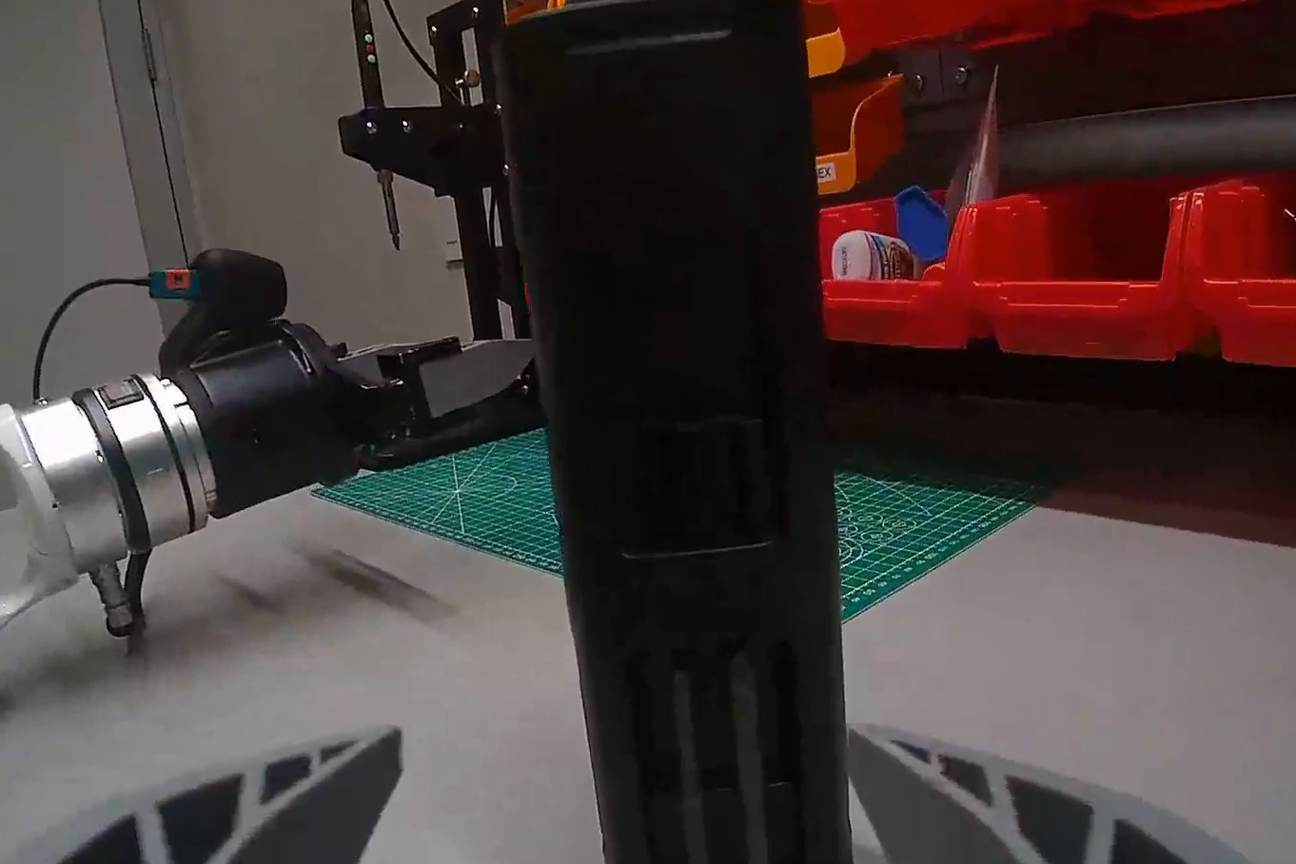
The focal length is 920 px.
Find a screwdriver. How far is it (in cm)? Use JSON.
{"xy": [676, 343], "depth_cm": 16.4}
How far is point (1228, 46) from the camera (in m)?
0.467
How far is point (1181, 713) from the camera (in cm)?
27.3
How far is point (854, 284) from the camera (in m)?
0.488
